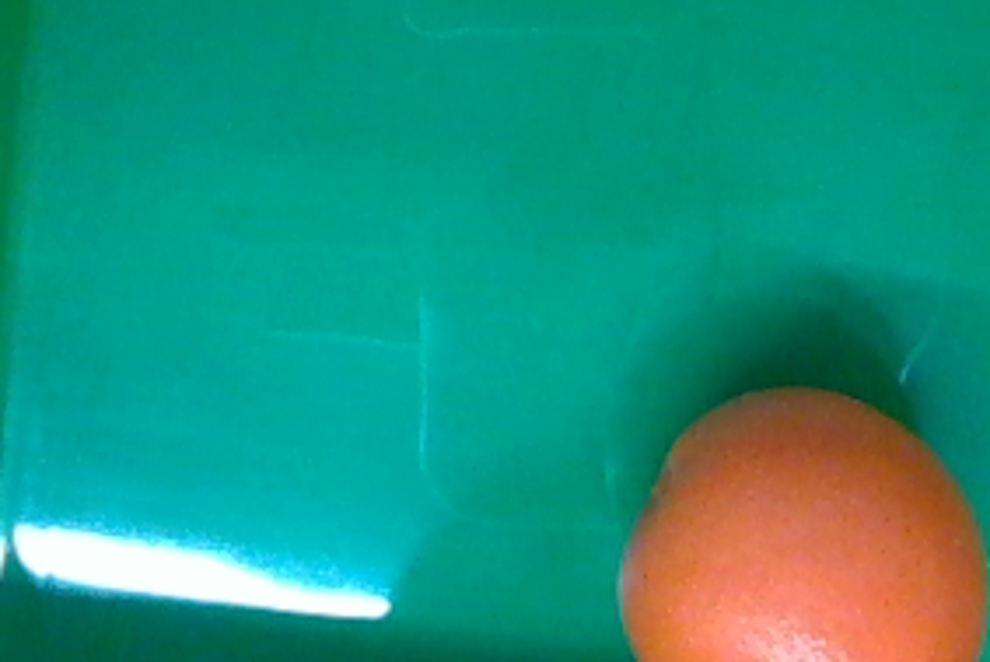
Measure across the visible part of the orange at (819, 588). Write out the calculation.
Physical size ≈ 6.7 cm
Opposite edges: (648, 507), (973, 661)
Size in pixels = √((973 − 648)² + (661 − 507)²) = 360 px
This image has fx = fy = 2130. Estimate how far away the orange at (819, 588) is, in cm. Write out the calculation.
Distance from the camera = focal length × physical size / size in pixels = 2130 × 6.7 / 360 = 39.6 cm
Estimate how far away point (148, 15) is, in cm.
44.3
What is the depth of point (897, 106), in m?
0.449
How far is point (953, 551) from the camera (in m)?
0.407
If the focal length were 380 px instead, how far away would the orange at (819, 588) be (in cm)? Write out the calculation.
Distance from the camera = focal length × physical size / size in pixels = 380 × 6.7 / 360 = 7.1 cm
